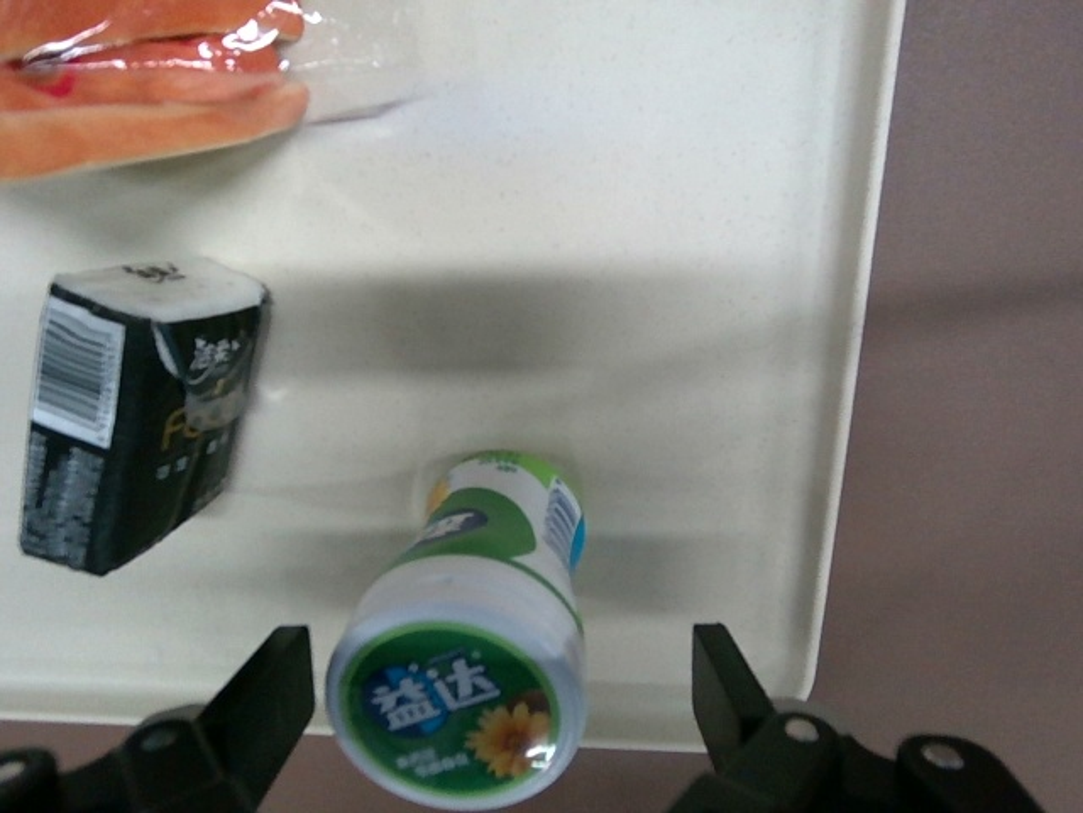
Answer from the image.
<question>How far does the black packet at [137, 415] extend at its longest? Report lengths in meters.</question>
<answer>0.078</answer>
<question>narrower than 0.02 meters, the black packet at [137, 415]? Answer yes or no.</question>
<answer>No.</answer>
<question>Depth of the green gum at [461, 686] from the viewer? Report lengths in meters.</question>
<answer>0.128</answer>
<question>What is the true 3D distance from the green gum at [461, 686] to the black packet at [137, 415]? Report lengths in meters.</question>
<answer>0.098</answer>
<question>As seen in the photo, which lies farther from the camera: the cream tray at [679, 254] or the black packet at [137, 415]?</question>
<answer>cream tray</answer>
<question>Distance of the wrapped sandwich at [151, 77] relative to the cream tray at [679, 254]? Report lengths in meters.</question>
<answer>0.130</answer>
<question>From where this photo was taken, how far away is the wrapped sandwich at [151, 77]? Report lengths in meters.</question>
<answer>0.132</answer>
